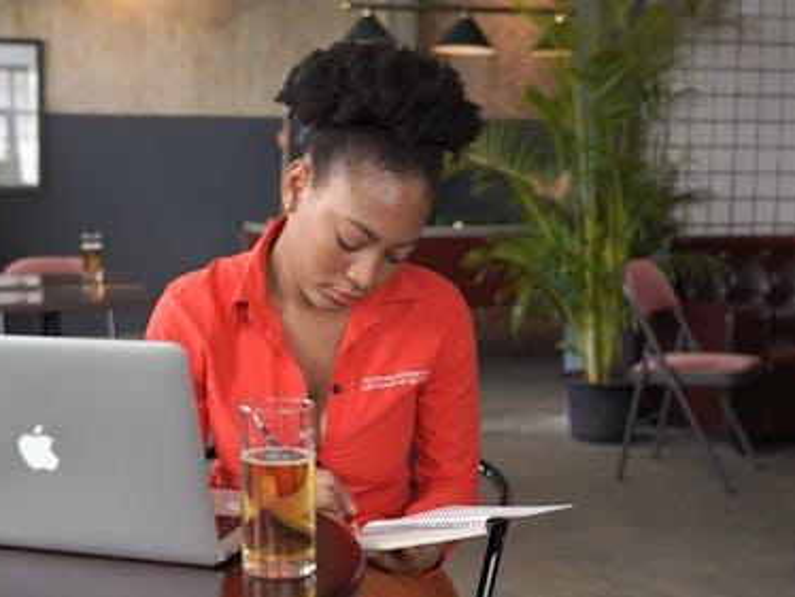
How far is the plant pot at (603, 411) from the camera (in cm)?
543.4
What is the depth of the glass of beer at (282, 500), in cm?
120.8
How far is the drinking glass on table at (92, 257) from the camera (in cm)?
496.9
